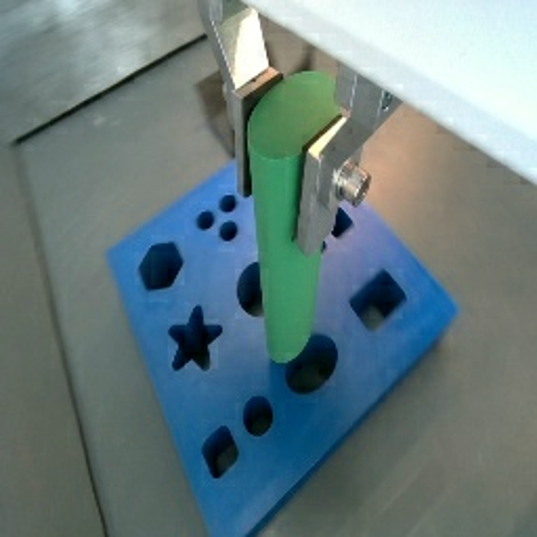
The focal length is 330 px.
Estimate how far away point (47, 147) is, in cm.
47.0
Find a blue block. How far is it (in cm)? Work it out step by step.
Location: (246, 428)
Endpoints: (154, 220), (346, 433)
Apparent span = √((346 - 154)² + (433 - 220)²) = 287 px
True span ≈ 23.0 cm
Depth = focal length · true span / apparent span = 330 · 23.0 / 287 = 26.4 cm
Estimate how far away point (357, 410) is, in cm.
24.0
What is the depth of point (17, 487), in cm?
24.0
